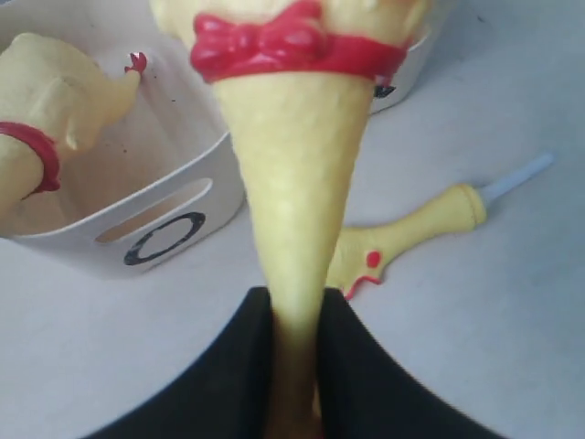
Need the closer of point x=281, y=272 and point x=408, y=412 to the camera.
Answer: point x=408, y=412
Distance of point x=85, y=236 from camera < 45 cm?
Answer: Yes.
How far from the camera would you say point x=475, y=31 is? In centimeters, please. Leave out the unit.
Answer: 49.1
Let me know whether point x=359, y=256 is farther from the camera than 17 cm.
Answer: Yes.
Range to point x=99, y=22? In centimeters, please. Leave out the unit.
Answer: 42.1
